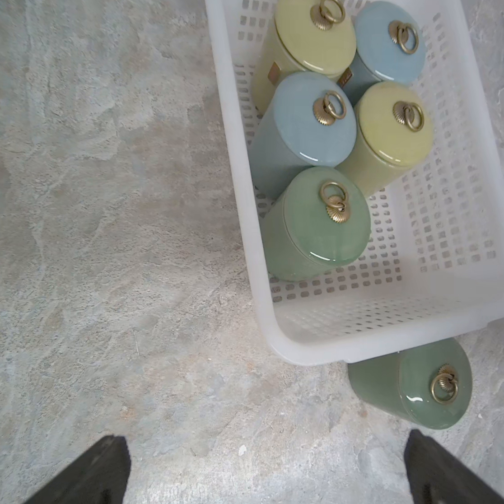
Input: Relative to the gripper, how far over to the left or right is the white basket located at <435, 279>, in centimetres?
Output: It's 17.7 cm right.
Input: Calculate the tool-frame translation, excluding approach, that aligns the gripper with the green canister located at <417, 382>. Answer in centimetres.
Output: It's 12.3 cm right and 10.4 cm down.
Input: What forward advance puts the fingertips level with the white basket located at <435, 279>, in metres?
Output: The white basket located at <435, 279>: 0.222 m.
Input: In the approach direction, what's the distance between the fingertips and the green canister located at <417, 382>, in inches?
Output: I'd say 4.9 in.
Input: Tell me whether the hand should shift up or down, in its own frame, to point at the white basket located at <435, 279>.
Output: Shift down.
